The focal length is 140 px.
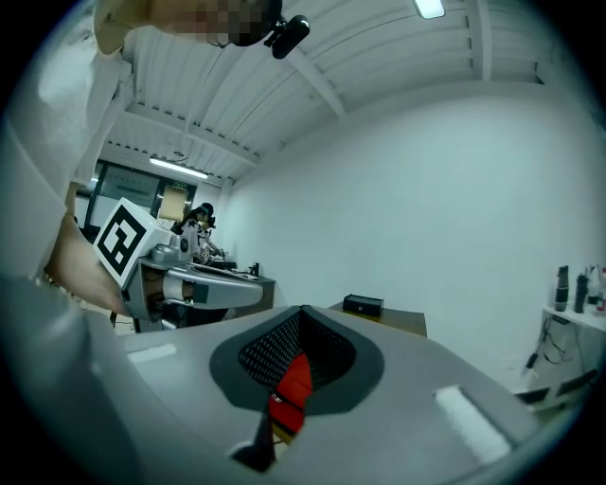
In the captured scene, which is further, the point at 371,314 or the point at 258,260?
the point at 258,260

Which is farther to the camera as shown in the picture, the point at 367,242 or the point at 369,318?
the point at 367,242

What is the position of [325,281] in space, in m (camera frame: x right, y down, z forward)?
(0.193, 0.380, 1.239)

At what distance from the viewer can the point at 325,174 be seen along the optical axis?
1.43 m

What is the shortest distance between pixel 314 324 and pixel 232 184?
14.599ft

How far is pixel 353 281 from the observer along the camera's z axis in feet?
3.49

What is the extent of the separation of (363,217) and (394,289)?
0.59 metres

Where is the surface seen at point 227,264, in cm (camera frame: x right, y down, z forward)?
(-141.7, 47.7, 247.1)

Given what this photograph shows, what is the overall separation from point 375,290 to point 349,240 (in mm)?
438

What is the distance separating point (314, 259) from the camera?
1.36 meters

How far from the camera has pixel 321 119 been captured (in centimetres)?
162.7

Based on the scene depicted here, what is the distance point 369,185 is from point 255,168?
2.52 m

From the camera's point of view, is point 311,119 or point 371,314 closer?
point 371,314

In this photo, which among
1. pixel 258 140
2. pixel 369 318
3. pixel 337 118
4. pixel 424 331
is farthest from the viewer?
pixel 258 140

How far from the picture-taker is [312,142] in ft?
5.43

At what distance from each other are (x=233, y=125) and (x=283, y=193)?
1482 mm

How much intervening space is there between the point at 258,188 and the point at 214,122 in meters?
1.36

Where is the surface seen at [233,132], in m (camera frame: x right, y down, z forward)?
(-1.194, -1.824, 1.957)

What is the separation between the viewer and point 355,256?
1.09 meters

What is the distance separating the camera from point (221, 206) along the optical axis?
3.52m

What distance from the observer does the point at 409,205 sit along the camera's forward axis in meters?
0.86

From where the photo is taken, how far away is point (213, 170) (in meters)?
3.26

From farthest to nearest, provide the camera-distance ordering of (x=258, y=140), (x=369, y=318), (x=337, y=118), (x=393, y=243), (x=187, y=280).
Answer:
(x=258, y=140) > (x=337, y=118) > (x=393, y=243) > (x=369, y=318) > (x=187, y=280)
